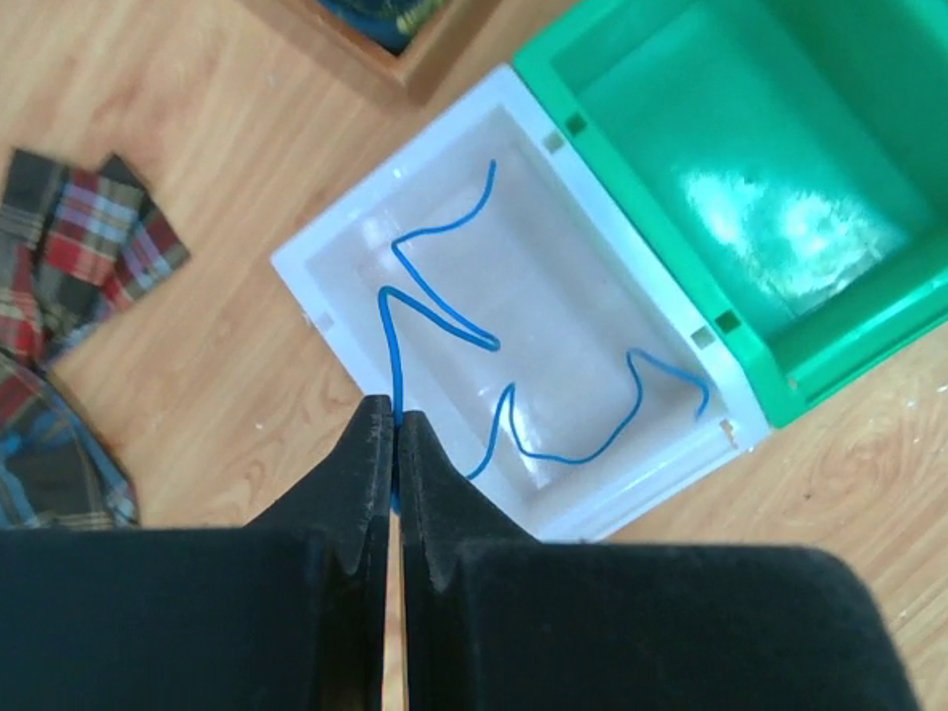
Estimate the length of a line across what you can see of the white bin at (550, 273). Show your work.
Real size ≈ 18.2 cm
Edge pixels: (385, 163), (652, 508)
Size in the image = √((652 − 385)² + (508 − 163)²) = 436 px
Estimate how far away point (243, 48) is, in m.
0.362
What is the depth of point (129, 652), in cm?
3.1
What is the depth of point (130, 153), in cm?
38.1
